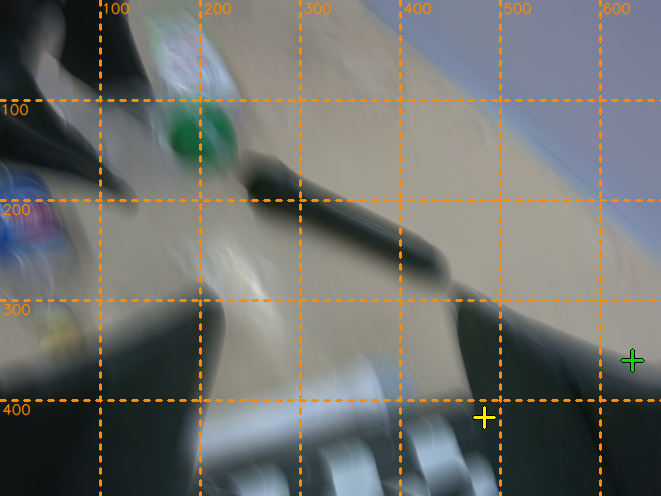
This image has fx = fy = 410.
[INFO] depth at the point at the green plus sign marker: 40.0 cm
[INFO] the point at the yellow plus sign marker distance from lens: 11.9 cm
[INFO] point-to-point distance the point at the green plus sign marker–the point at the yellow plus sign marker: 38.1 cm
